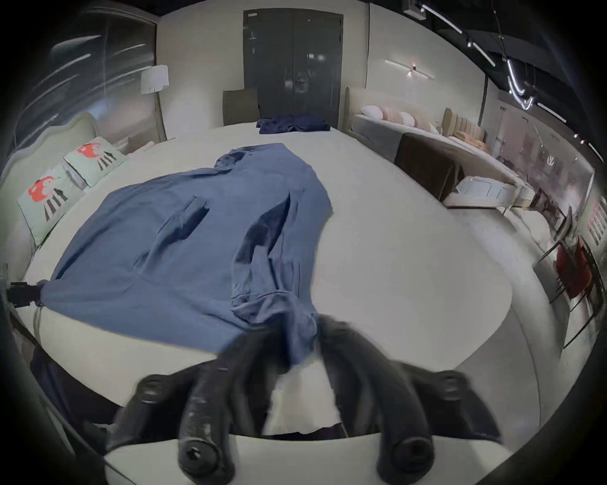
I need the actual distance from the spot at pixel (x=177, y=109) to the spot at pixel (x=347, y=107), not the on-screen one.
(A) 1.58 metres
(B) 2.61 metres
=> (B)
How far away does the spot at pixel (x=410, y=168) sit from the point where this was shot?
(A) 2.00 metres
(B) 1.33 metres
=> (B)
What is the depth value of the spot at pixel (x=228, y=241)?
(A) 0.20 metres
(B) 0.09 metres
=> (A)
Depth estimate for the spot at pixel (x=177, y=109), please.
(A) 0.94 metres
(B) 1.73 metres
(C) 3.21 metres
(D) 0.51 metres
=> (B)
